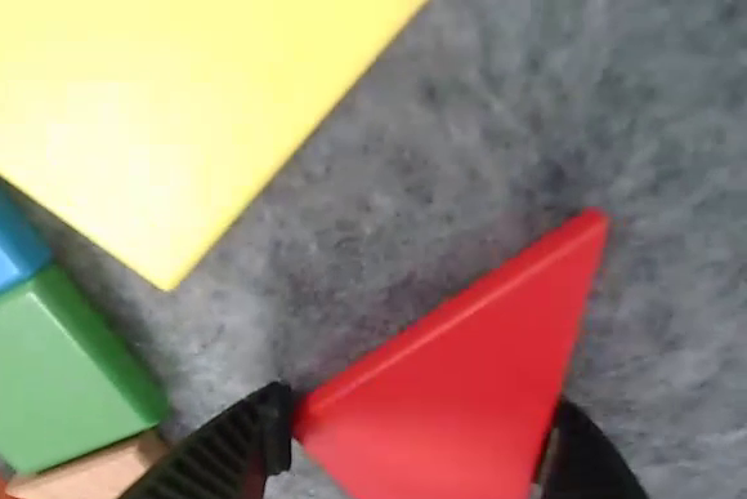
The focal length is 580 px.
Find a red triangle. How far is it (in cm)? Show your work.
Position in the image: (430, 428)
Edges: (359, 361), (550, 418)
Size in pixels = sqrt((550 - 359)^2 + (418 - 361)^2) = 199 px
Physical size: about 3.6 cm
Distance = focal length * physical size / size in pixels = 580 * 3.6 / 199 = 10.5 cm
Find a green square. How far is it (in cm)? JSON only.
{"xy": [32, 366], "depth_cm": 10.7}
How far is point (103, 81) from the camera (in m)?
0.087
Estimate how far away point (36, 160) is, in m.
0.093
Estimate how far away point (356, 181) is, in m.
0.093
